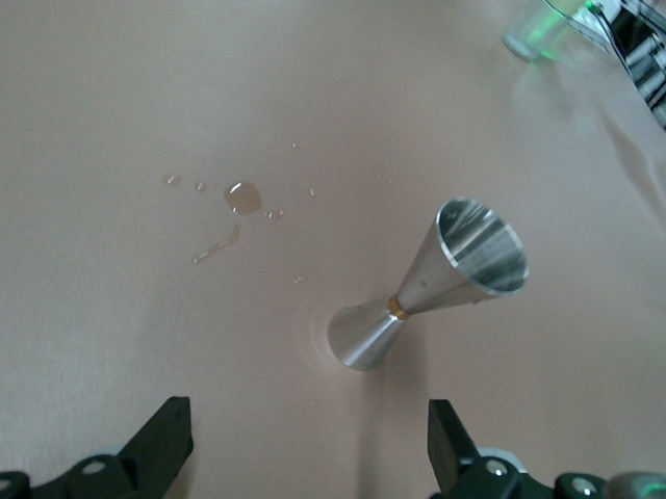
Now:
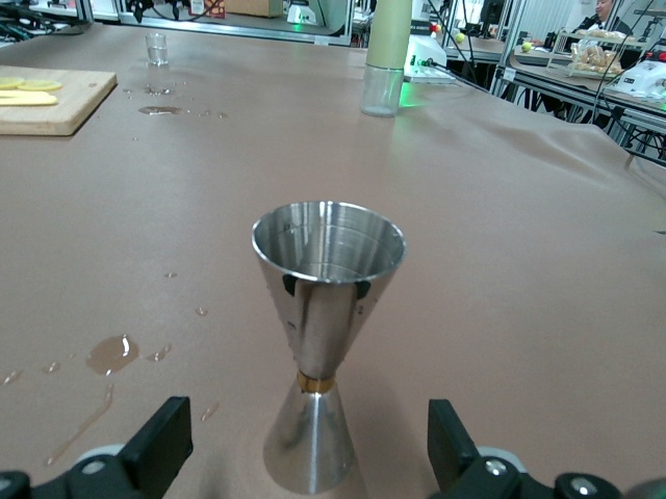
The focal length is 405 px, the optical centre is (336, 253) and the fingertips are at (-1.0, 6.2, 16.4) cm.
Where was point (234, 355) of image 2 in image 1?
[326, 243]
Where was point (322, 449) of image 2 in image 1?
[372, 347]
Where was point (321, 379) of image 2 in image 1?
[405, 312]
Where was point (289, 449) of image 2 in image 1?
[349, 334]
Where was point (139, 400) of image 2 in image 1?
[256, 246]
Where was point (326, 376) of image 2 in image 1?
[409, 312]
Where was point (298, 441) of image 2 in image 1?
[359, 334]
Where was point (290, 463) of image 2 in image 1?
[346, 342]
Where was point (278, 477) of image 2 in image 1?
[332, 345]
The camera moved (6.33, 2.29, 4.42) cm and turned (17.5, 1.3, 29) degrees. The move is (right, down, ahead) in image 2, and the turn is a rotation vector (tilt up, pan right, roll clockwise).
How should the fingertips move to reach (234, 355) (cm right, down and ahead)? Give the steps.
Same point in image 1: (326, 243)
Lens distortion: small
Without the rotation = (326, 243) rotated by (-17.5, -1.3, -29) degrees = (345, 373)
Disparity in x = 345 - 234 = 111 px
Pixels from centre = 345 - 336 = 9 px
Depth = (focal length · move right - pixels from centre · move ahead) / disparity = (405 · 6.33 - 9 · 4.42) / 111 = (2563.65 - 39.78) / 111 = 2523.87 / 111 = 22.7 cm
Right of the camera = (x - centre x) · depth / focal length = (234 - 336) · 22.7 / 405 = -5.7 cm
Down from the camera = (y - centre y) · depth / focal length = (355 - 253) · 22.7 / 405 = 5.7 cm
Offset = (right, down, depth) - fingertips = (-5.7, 5.7, 22.7) - (-1.0, 6.2, 16.4) = (-4.7, -0.5, 6.3) cm
Is that point where the fingertips would close? no
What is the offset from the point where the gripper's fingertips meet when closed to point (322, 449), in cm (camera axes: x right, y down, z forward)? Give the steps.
Same point in image 1: (372, 347)
Lens distortion: small
Without the rotation = (372, 347) rotated by (-17.5, -1.3, -29) degrees = (446, 453)
Disparity in x = 446 - 322 = 124 px
Pixels from centre = 446 - 336 = 110 px
Depth = (focal length · move right - pixels from centre · move ahead) / disparity = (405 · 6.33 - 110 · 4.42) / 124 = (2563.65 - 486.2) / 124 = 2077.45 / 124 = 16.8 cm
Right of the camera = (x - centre x) · depth / focal length = (322 - 336) · 16.8 / 405 = -0.6 cm
Down from the camera = (y - centre y) · depth / focal length = (449 - 253) · 16.8 / 405 = 8.1 cm
Offset = (right, down, depth) - fingertips = (-0.6, 8.1, 16.8) - (-1.0, 6.2, 16.4) = (0.4, 1.9, 0.4) cm
Is that point where the fingertips would close? no
